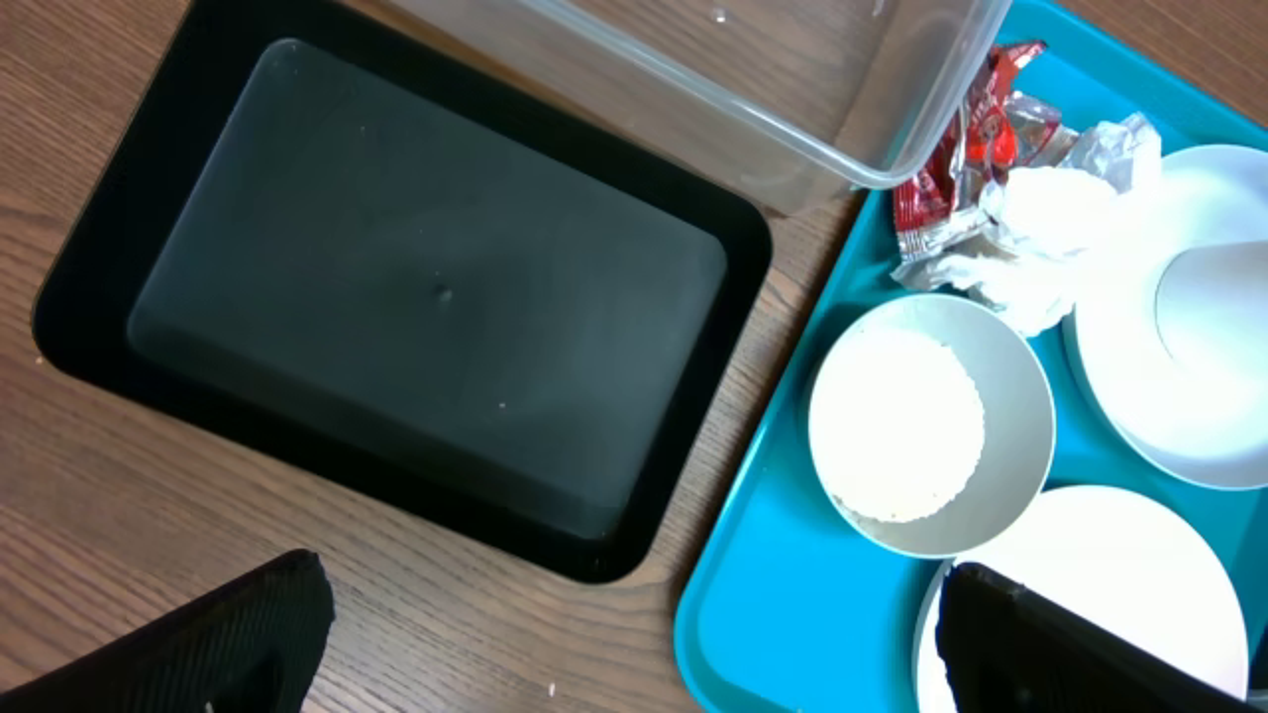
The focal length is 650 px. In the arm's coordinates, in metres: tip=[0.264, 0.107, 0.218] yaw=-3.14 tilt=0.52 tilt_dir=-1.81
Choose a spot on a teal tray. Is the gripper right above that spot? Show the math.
Teal tray: at (799, 605)
Spot straight below the gripper: (571, 449)
Offset right in the picture ≈ 0.117 m
Offset up in the picture ≈ -0.080 m
Picture right, in the arm's axes = (cos(yaw), sin(yaw)) = (cos(-3.14), sin(-3.14)) = (-1.000, -0.002)
Picture up, in the arm's axes = (-sin(yaw), cos(yaw)) = (0.002, -1.000)
Move = offset right * picture right + offset up * picture up = 0.117 * (-1.000, -0.002) + (-0.080) * (0.002, -1.000) = (-0.117, 0.080) m
New position = tip + move = (0.264, 0.107) + (-0.117, 0.080) = (0.147, 0.187) m
Length of the move = sqrt((-0.117)^2 + 0.080^2) = 0.142 m
Lined up (within 0.02 m)? 0.142 >= 0.02, so no
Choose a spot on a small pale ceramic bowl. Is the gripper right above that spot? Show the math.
Small pale ceramic bowl: at (948, 317)
Spot straight below the gripper: (571, 449)
Offset right in the picture ≈ 0.179 m
Offset up in the picture ≈ 0.066 m
Picture right, in the arm's axes = (cos(yaw), sin(yaw)) = (cos(-3.14), sin(-3.14)) = (-1.000, -0.002)
Picture up, in the arm's axes = (-sin(yaw), cos(yaw)) = (0.002, -1.000)
Move = offset right * picture right + offset up * picture up = 0.179 * (-1.000, -0.002) + 0.066 * (0.002, -1.000) = (-0.179, -0.066) m
New position = tip + move = (0.264, 0.107) + (-0.179, -0.066) = (0.085, 0.041) m
Length of the move = sqrt((-0.179)^2 + (-0.066)^2) = 0.191 m
Lined up (within 0.02 m)? 0.191 >= 0.02, so no
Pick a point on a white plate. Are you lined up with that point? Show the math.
White plate: at (1098, 547)
Spot straight below the gripper: (571, 449)
Offset right in the picture ≈ 0.284 m
Offset up in the picture ≈ -0.053 m
Picture right, in the arm's axes = (cos(yaw), sin(yaw)) = (cos(-3.14), sin(-3.14)) = (-1.000, -0.002)
Picture up, in the arm's axes = (-sin(yaw), cos(yaw)) = (0.002, -1.000)
Move = offset right * picture right + offset up * picture up = 0.284 * (-1.000, -0.002) + (-0.053) * (0.002, -1.000) = (-0.284, 0.052) m
New position = tip + move = (0.264, 0.107) + (-0.284, 0.052) = (-0.020, 0.159) m
Length of the move = sqrt((-0.284)^2 + 0.052^2) = 0.289 m
Lined up (within 0.02 m)? 0.289 >= 0.02, so no
